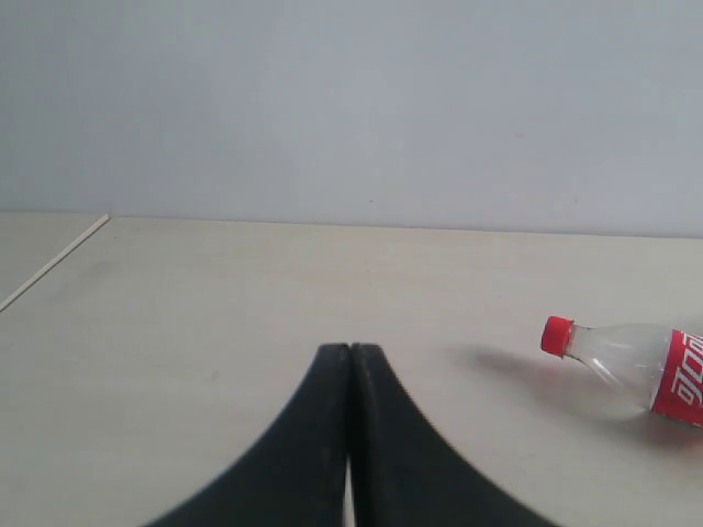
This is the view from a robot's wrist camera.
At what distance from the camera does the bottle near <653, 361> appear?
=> 37.3 centimetres
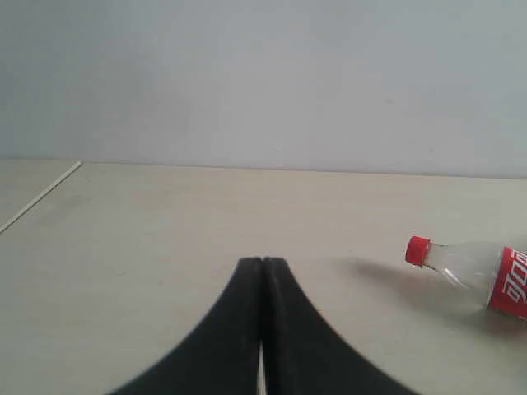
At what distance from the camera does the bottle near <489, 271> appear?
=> 37.9 centimetres
